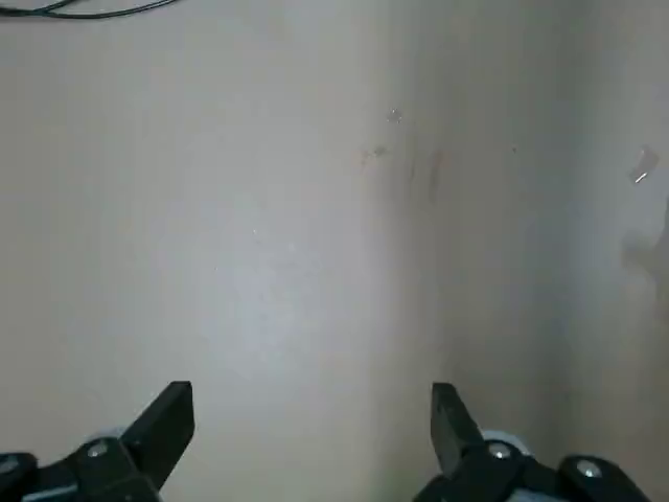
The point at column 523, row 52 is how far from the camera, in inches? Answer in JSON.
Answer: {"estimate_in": 21.8}
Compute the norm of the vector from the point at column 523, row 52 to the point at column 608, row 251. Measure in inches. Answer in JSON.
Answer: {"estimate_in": 12.4}
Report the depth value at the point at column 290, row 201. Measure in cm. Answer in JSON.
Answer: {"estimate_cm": 59.2}
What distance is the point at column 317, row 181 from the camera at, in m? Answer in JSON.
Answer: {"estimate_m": 0.587}
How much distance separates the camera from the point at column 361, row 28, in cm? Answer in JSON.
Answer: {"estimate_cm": 55.2}
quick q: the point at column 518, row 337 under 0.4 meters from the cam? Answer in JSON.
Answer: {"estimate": false}
